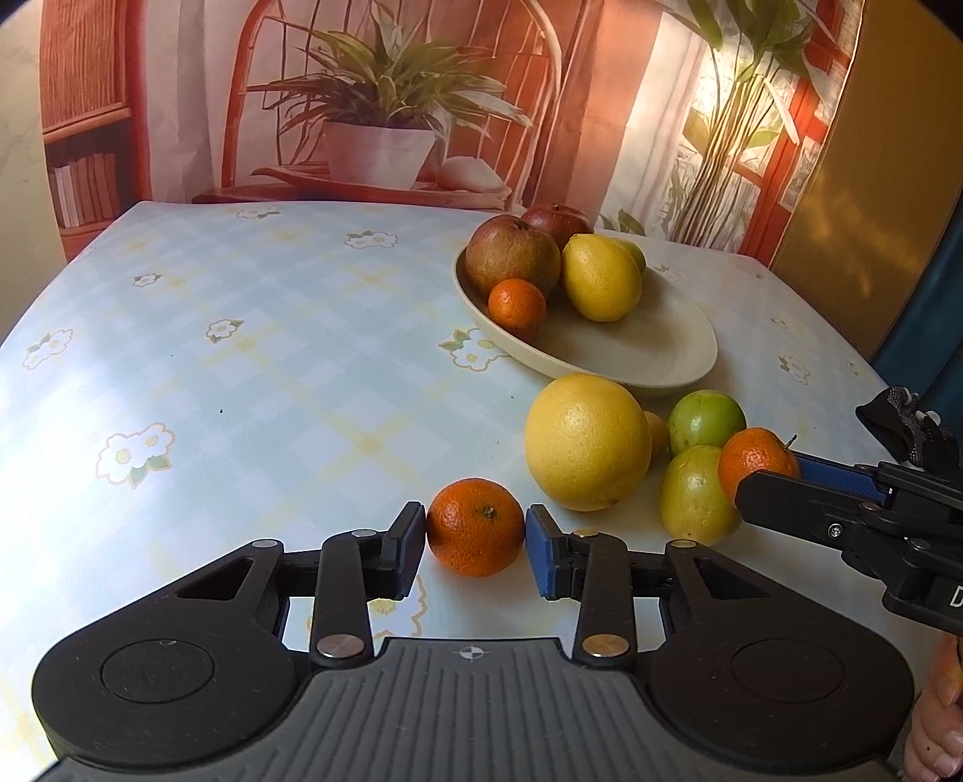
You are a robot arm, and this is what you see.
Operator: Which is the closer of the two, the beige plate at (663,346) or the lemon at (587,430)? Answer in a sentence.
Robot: In the comparison between the beige plate at (663,346) and the lemon at (587,430), the closer to the camera is the lemon.
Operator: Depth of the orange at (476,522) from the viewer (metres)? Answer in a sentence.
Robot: The range from the camera to the orange at (476,522) is 0.146 metres.
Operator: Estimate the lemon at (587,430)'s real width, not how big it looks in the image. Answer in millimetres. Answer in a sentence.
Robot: The lemon at (587,430) has a width of 53 millimetres.
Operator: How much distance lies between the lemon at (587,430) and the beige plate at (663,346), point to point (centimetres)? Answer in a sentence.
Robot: The lemon at (587,430) and the beige plate at (663,346) are 17.5 centimetres apart.
